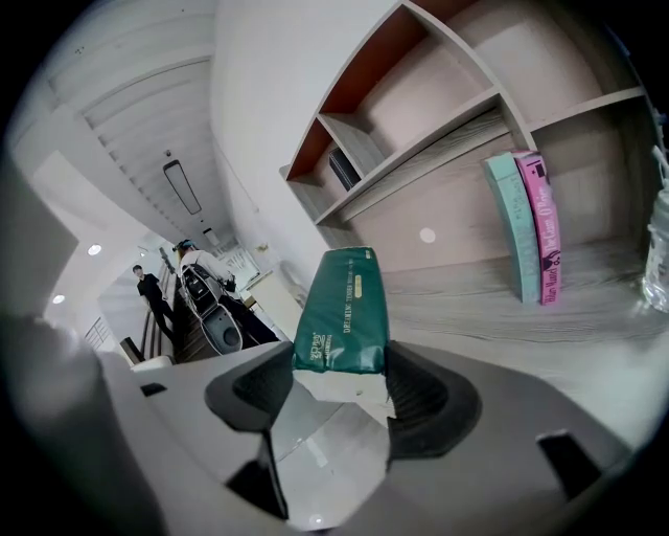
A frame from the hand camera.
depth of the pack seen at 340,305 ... 103 millimetres
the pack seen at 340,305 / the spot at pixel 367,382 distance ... 50 millimetres
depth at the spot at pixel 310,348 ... 85 millimetres
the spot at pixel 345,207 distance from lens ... 610 millimetres
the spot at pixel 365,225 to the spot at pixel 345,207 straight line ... 107 millimetres
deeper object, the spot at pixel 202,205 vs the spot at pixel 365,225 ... the spot at pixel 202,205
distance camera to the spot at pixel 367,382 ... 78 millimetres
